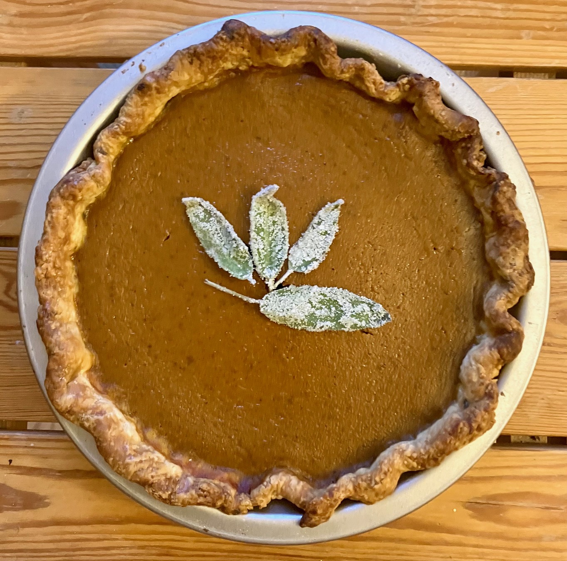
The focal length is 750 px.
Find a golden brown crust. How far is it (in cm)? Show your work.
Position in the image: (277, 483)
Opposite edges: (39, 329), (526, 231)
Size in the image = √((526 - 39)² + (329 - 231)²) = 497 px
True size ≈ 23.4 cm
Distance from the camera = focal length × true size / size in the image = 750 × 23.4 / 497 = 35.3 cm
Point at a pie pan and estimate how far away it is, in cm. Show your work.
Position in the image: (390, 67)
Opposite edges: (212, 23), (382, 523)
Size in the image = √((382 - 212)² + (523 - 23)²) = 528 px
True size ≈ 25.8 cm
Distance from the camera = focal length × true size / size in the image = 750 × 25.8 / 528 = 36.6 cm
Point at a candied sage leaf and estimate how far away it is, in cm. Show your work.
Position in the image: (322, 309)
Opposite edges: (259, 304), (389, 315)
Size in the image = √((389 - 259)² + (315 - 304)²) = 130 px
True size ≈ 6.1 cm
Distance from the camera = focal length × true size / size in the image = 750 × 6.1 / 130 = 35.2 cm
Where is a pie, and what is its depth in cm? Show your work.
Position in the image: (219, 347)
Opposite edges: (53, 401), (495, 170)
Size in the image = √((495 - 53)² + (401 - 170)²) = 499 px
True size ≈ 24.1 cm
Distance from the camera = focal length × true size / size in the image = 750 × 24.1 / 499 = 36.2 cm
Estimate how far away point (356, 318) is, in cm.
35.6
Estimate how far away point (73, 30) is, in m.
0.408
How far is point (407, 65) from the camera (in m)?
0.368
